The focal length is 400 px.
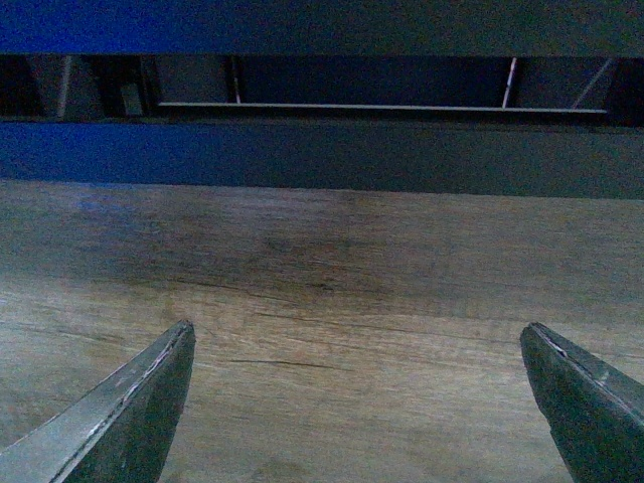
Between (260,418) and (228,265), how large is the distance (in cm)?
14.7

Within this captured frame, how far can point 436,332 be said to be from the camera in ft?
0.895

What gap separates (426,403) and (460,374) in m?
0.038

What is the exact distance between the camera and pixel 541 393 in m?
0.092

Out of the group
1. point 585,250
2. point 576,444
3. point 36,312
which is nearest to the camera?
point 576,444

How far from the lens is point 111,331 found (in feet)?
0.999

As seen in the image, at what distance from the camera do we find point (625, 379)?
0.076 meters

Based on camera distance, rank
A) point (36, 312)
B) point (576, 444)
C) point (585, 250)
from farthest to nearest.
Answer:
point (36, 312) → point (585, 250) → point (576, 444)

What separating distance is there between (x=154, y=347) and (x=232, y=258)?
18.0 cm

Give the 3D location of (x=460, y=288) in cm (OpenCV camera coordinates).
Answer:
(8.8, 2.7, 25.6)

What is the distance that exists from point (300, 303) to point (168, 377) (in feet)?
0.621

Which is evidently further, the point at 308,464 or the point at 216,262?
the point at 308,464

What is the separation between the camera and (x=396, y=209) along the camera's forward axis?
0.782 feet

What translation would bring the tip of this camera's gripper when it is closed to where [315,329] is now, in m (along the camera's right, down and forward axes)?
(-0.013, 0.036, 0.181)

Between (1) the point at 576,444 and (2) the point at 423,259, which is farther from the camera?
(2) the point at 423,259

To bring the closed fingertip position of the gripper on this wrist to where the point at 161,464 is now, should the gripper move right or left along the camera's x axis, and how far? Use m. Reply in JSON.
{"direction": "left", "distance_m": 0.042}

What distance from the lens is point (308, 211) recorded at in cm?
24.4

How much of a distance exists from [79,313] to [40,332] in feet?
0.151

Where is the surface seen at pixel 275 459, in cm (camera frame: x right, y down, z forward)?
(-4.2, 19.0, 35.6)

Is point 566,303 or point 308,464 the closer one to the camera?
point 566,303

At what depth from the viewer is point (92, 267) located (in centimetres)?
28.0

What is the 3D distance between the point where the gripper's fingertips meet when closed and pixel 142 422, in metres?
0.050

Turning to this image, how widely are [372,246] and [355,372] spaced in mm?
106

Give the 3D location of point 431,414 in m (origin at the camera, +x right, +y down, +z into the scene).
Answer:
(0.085, 0.131, 0.311)

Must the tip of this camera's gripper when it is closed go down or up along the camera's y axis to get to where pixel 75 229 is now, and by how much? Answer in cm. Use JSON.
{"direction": "up", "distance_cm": 3.4}

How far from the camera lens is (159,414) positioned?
82 mm

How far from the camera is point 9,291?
30.0cm
